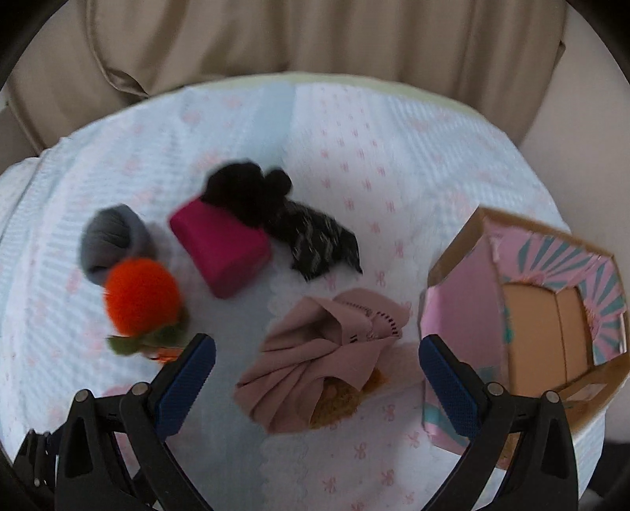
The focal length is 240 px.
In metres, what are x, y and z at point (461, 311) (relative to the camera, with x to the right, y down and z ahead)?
(0.094, 0.031, 0.136)

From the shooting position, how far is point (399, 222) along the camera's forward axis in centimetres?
24.1

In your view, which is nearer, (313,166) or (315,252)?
(315,252)

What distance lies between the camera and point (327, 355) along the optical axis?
0.132 m

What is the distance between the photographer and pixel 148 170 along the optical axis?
0.280 metres

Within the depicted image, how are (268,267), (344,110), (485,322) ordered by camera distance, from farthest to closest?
(344,110) → (268,267) → (485,322)

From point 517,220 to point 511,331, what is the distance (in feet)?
0.293

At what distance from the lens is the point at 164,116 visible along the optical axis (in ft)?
1.160

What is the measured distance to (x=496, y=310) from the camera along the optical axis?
10.2 cm

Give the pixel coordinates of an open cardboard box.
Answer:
(528, 314)

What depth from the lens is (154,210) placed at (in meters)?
0.244

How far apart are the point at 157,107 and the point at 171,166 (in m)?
0.293

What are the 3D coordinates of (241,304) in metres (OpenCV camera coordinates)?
(-0.066, 0.035, 0.200)

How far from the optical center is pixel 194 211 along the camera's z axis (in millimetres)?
196

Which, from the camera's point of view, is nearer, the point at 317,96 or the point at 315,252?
the point at 315,252

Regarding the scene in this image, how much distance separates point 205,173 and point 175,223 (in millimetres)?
114

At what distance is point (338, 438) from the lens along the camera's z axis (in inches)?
5.93

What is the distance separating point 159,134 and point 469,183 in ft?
1.707
